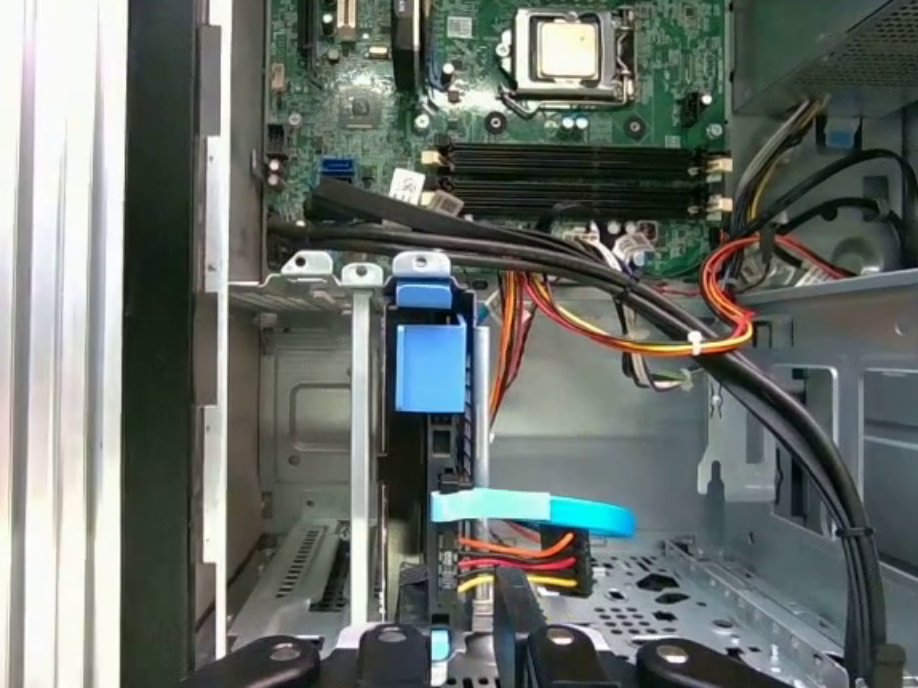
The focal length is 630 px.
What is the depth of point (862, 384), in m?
0.240
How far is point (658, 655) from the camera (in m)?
0.104
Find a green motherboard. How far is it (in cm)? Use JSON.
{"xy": [335, 103], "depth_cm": 33.2}
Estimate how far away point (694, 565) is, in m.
0.311
